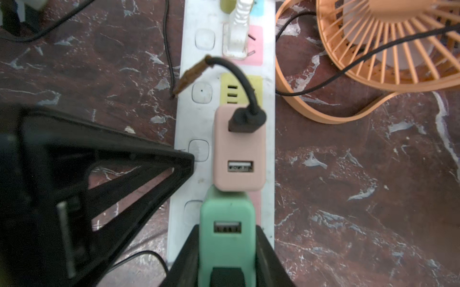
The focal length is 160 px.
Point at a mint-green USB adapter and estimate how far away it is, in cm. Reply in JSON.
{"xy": [227, 212], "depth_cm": 7.2}
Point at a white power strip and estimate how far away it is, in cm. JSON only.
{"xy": [205, 18], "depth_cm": 13.4}
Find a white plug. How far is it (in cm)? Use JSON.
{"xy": [237, 27], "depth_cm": 11.6}
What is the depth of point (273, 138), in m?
0.13
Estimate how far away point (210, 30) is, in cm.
13.3
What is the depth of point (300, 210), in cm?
15.7
